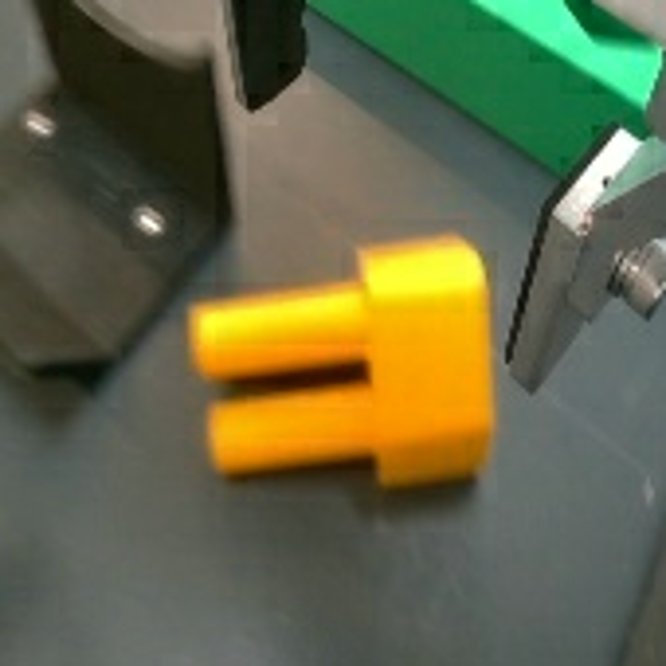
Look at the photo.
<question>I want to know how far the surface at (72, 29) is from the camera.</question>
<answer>around 27.7 centimetres</answer>
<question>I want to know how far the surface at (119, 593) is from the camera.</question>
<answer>around 22.1 centimetres</answer>
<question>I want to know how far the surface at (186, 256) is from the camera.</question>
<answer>around 27.3 centimetres</answer>
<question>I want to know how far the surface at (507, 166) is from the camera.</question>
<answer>around 30.8 centimetres</answer>
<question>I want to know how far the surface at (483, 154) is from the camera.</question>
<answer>around 31.2 centimetres</answer>
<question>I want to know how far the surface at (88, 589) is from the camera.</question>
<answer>around 22.1 centimetres</answer>
